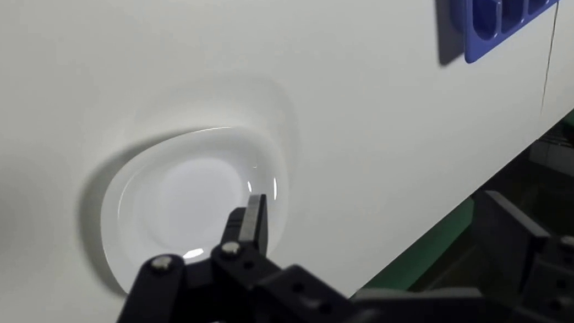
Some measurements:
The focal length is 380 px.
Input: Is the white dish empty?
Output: Yes, the white dish is empty.
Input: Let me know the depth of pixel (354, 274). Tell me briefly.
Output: About 68.9 cm.
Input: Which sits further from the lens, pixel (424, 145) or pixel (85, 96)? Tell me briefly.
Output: I think pixel (424, 145).
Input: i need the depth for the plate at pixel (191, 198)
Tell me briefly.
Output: It's about 43.6 cm away.
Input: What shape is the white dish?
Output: It is a square with rounded corners.
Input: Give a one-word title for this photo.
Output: Tabletop
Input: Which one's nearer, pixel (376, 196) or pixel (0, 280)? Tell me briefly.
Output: Pretty sure it's pixel (0, 280).
